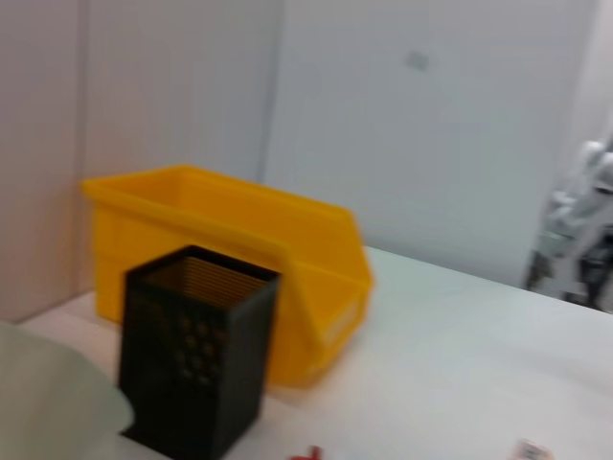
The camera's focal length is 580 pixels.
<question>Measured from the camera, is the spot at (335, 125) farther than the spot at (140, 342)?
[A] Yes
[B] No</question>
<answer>A</answer>
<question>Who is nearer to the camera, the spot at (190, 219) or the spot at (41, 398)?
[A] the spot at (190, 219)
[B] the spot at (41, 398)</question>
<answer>B</answer>
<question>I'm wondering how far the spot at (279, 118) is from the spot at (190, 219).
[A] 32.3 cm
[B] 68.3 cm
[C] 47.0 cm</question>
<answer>C</answer>
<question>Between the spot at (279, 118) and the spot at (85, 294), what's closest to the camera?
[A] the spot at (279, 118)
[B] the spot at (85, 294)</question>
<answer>B</answer>
